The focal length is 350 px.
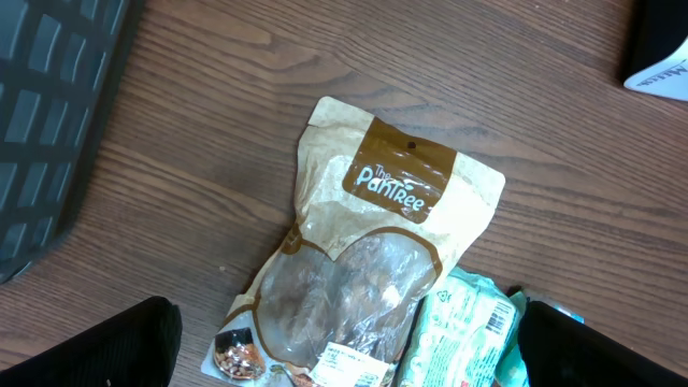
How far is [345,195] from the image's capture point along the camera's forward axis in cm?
24.7

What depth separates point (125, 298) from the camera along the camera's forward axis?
0.271 meters

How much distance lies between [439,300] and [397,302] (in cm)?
3.9

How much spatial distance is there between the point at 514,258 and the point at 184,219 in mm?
271

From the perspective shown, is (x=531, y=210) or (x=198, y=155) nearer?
(x=198, y=155)

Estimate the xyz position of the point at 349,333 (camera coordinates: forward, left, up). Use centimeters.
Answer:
(24.6, -0.3, -9.8)

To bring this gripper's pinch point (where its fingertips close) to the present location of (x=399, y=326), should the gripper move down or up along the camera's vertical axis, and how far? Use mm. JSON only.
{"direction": "down", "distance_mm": 63}

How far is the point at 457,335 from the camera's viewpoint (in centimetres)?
27.0

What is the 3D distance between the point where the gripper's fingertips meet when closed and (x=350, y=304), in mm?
155

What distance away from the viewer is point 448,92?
0.281 meters

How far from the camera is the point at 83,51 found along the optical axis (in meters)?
0.199

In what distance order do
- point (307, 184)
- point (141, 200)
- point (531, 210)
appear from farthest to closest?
point (531, 210), point (141, 200), point (307, 184)

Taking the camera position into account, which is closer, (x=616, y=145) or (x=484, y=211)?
(x=484, y=211)

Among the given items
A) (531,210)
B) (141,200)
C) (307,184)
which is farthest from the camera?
(531,210)

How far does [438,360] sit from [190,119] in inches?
10.44

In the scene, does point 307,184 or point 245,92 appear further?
point 245,92

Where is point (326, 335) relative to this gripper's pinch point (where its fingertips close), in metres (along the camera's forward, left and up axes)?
(0.148, 0.012, -0.065)

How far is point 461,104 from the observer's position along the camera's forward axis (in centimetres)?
28.2

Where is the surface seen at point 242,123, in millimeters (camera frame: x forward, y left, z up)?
(269, 79, 55)

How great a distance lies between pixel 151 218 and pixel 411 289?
0.205 m

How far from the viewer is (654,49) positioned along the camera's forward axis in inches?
10.29

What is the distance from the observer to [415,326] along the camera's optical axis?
0.893ft

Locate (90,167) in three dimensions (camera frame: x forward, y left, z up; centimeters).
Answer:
(25.8, 19.0, 2.0)

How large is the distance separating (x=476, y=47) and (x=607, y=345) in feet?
0.867

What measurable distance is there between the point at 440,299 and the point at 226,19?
0.270 metres

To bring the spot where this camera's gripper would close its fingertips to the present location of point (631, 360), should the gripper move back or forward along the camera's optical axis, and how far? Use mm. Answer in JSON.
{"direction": "back", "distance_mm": 32}

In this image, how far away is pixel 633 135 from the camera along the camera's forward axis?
0.967 ft
